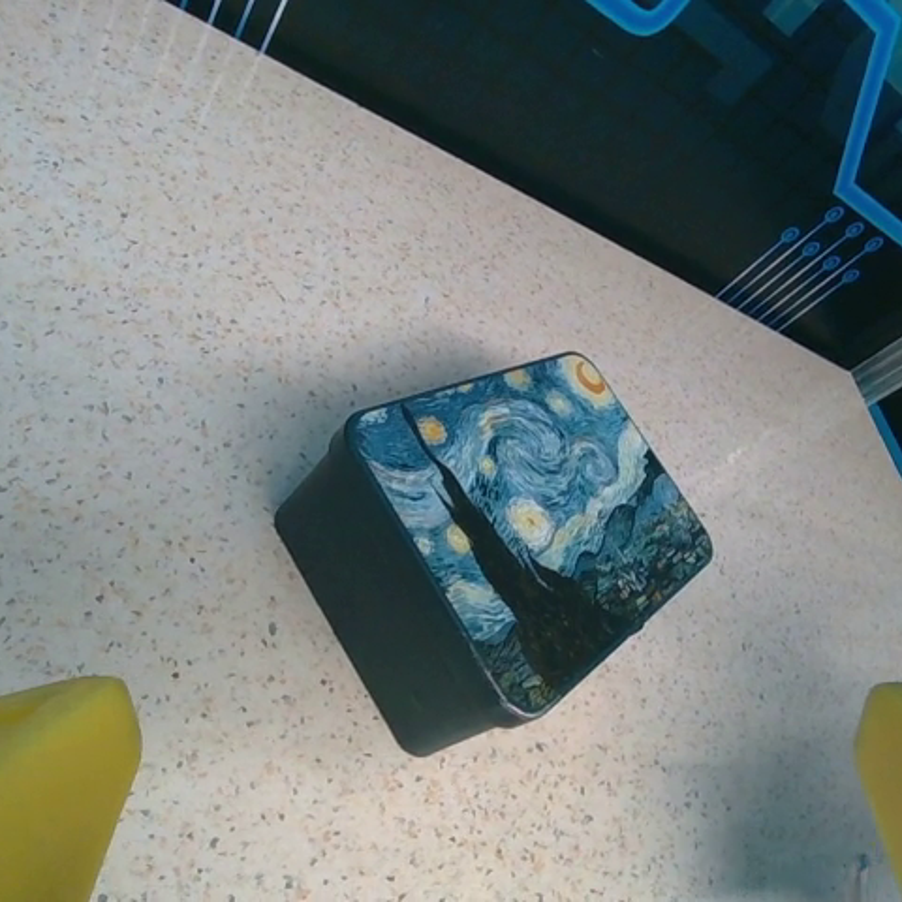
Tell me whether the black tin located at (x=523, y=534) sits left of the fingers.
no

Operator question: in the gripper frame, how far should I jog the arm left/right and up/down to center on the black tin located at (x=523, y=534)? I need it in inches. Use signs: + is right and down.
[0.4, 3.6]

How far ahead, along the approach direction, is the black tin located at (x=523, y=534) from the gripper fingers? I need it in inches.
7.1

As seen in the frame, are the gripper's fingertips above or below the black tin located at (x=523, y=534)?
below

